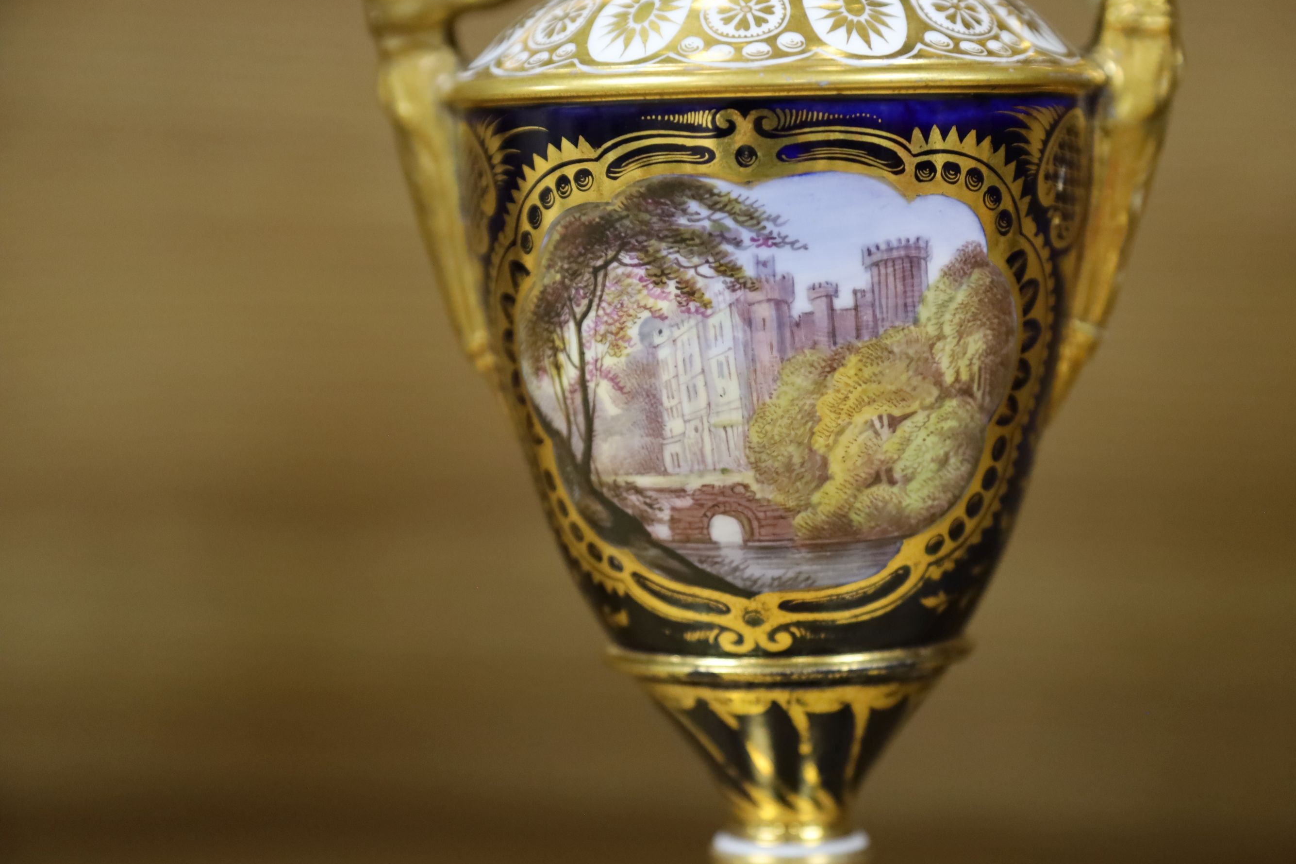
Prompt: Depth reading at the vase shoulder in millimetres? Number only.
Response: 477

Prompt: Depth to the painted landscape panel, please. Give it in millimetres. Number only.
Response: 480

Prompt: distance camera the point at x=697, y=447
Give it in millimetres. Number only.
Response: 485

